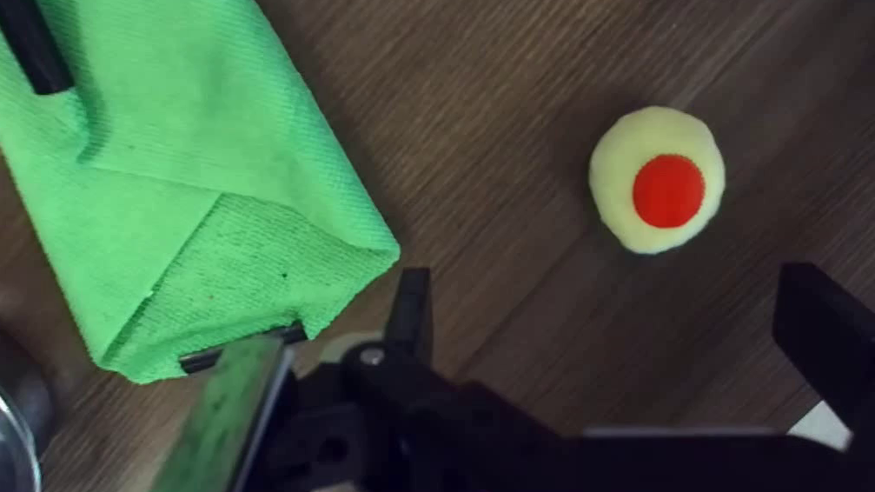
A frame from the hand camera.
Question: 0.8 in: is the fluffy egg near <655, 179> wider than that?
(1) No
(2) Yes
Answer: (2)

Question: Is the folded green cloth near <169, 123> or is the table near <500, 167> the farther one from the camera?
(1) the folded green cloth
(2) the table
Answer: (2)

